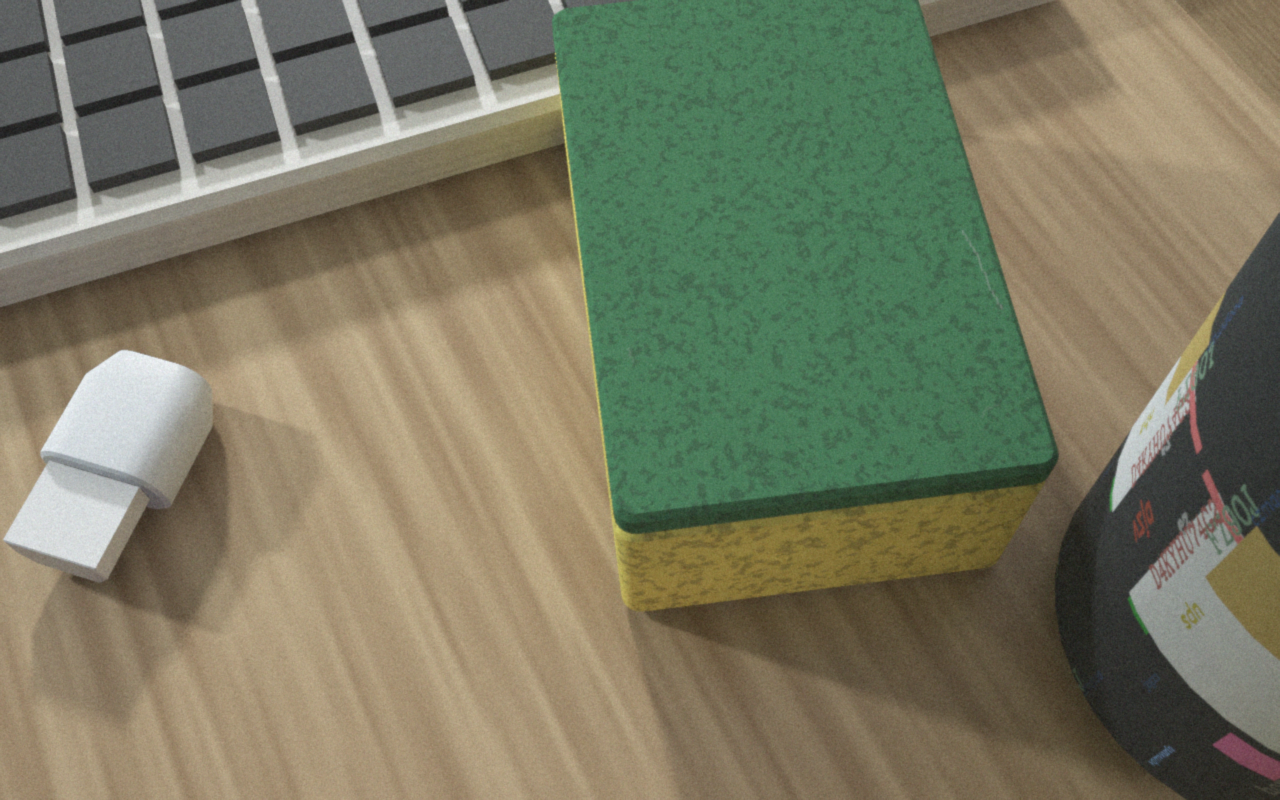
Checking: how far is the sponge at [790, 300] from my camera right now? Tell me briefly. 19.4 cm from the camera.
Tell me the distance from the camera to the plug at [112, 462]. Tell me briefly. I'd say 21.3 cm.
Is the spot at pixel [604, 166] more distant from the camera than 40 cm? No
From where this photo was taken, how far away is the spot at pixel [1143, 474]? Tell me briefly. 16.8 cm.
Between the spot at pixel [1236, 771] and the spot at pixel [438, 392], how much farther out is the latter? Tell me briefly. Something like 5.9 cm.
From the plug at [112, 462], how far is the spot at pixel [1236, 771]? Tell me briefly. About 17.5 cm.
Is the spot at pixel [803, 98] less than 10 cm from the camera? No
